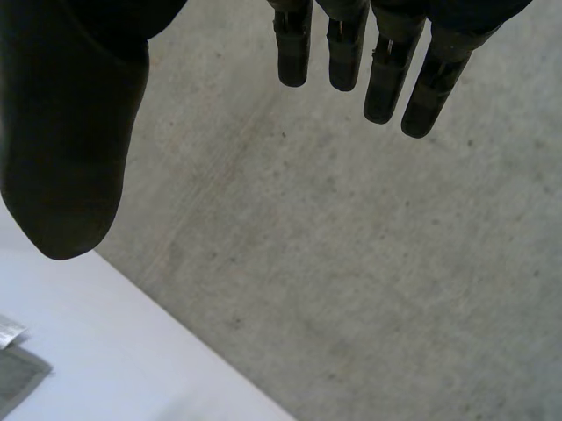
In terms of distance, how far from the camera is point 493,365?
58.0 cm

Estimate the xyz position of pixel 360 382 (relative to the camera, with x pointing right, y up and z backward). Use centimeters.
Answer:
(14.8, -31.6, -61.8)

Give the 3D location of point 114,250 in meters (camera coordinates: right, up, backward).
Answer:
(-0.344, -0.090, -0.725)

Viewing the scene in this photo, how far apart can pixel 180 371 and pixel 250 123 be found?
461 millimetres

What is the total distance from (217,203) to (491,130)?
0.516 metres

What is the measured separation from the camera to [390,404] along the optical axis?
1.991ft

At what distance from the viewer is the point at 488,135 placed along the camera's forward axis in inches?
23.55

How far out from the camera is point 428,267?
60.7 centimetres

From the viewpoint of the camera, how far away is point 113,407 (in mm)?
411

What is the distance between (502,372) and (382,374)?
197 millimetres

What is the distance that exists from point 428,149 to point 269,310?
41.6 centimetres

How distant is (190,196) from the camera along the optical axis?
69.9 centimetres

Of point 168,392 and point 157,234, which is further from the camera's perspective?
point 157,234

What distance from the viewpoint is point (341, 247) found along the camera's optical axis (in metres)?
0.637

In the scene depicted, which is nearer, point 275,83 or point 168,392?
point 168,392

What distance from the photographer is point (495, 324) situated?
1.912 feet

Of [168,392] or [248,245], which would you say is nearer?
[168,392]

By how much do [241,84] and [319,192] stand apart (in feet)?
0.875

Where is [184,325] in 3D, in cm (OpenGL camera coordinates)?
(-18.5, -23.6, -68.7)

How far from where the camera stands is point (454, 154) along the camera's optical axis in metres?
0.608

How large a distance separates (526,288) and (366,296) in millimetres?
264
